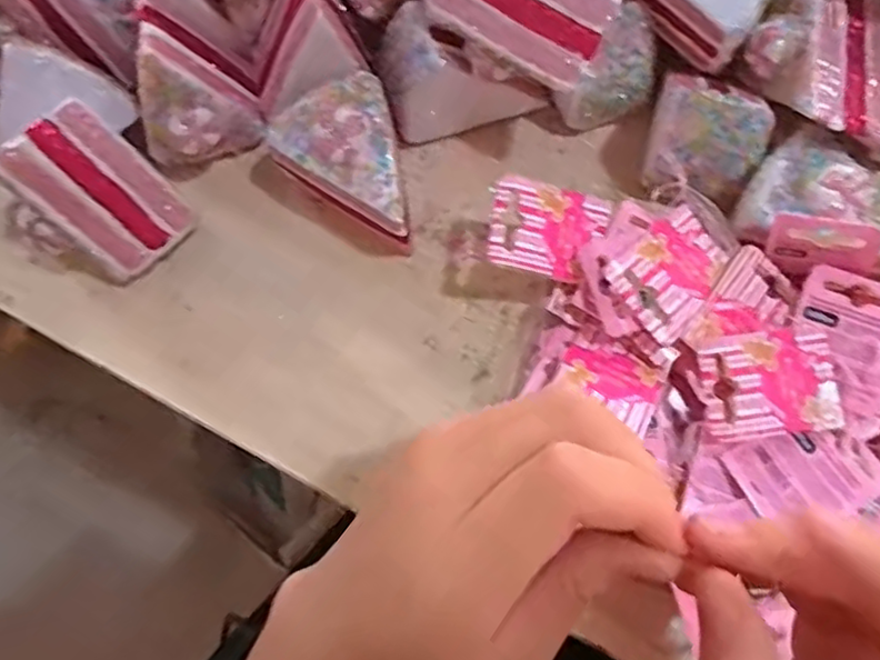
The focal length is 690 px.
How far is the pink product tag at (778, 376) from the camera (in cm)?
30.1
